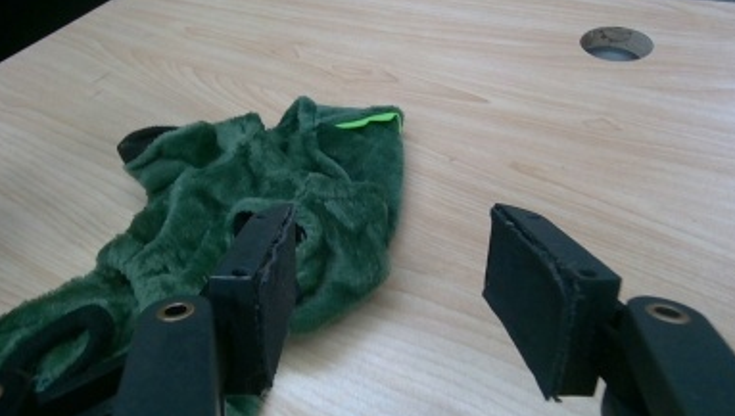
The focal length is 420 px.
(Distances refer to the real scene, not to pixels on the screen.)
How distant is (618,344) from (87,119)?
404mm

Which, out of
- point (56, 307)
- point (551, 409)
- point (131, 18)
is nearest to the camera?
point (551, 409)

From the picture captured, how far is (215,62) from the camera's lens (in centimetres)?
37.7

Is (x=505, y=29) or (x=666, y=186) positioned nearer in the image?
(x=666, y=186)

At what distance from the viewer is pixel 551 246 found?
8.0 centimetres

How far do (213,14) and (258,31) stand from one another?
7.8 cm

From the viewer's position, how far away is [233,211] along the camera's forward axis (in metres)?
0.22

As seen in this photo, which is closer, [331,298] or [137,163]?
[331,298]

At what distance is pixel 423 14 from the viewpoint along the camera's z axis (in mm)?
386

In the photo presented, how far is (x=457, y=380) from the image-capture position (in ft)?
0.59

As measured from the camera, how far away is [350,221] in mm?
203

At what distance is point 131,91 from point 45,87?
0.10m

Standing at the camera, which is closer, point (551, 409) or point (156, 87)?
point (551, 409)

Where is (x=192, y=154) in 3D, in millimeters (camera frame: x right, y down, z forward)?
(-104, -32, 246)

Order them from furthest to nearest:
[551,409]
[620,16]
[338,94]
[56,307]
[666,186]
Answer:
1. [620,16]
2. [338,94]
3. [666,186]
4. [56,307]
5. [551,409]

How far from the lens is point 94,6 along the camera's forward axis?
0.58m

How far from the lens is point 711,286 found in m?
0.19

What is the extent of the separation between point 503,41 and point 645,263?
8.45 inches

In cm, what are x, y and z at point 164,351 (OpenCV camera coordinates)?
(-2.9, 2.0, 5.8)

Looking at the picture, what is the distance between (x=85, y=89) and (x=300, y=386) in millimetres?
355

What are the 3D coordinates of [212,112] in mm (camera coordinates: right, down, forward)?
(-124, -77, 329)

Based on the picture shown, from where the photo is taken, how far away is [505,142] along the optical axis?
26.9cm

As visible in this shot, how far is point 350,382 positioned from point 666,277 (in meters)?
0.16
